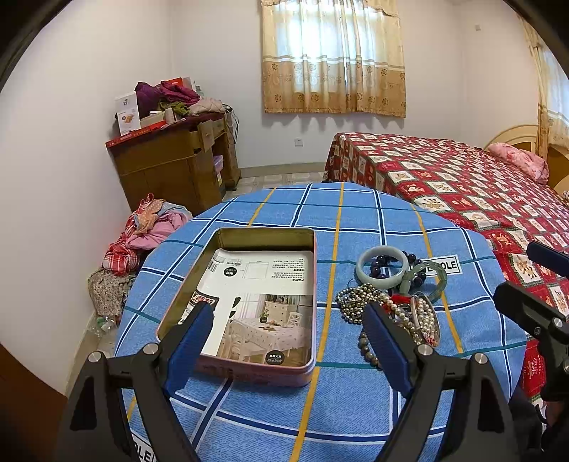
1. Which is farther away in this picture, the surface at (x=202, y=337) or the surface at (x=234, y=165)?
the surface at (x=234, y=165)
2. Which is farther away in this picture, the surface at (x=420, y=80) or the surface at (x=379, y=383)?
the surface at (x=420, y=80)
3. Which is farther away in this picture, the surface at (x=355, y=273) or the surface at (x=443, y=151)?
the surface at (x=443, y=151)
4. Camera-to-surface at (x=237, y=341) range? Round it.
22 cm
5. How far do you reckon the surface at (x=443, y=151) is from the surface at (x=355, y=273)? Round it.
122 cm
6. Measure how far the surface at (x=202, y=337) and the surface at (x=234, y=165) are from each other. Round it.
223 cm
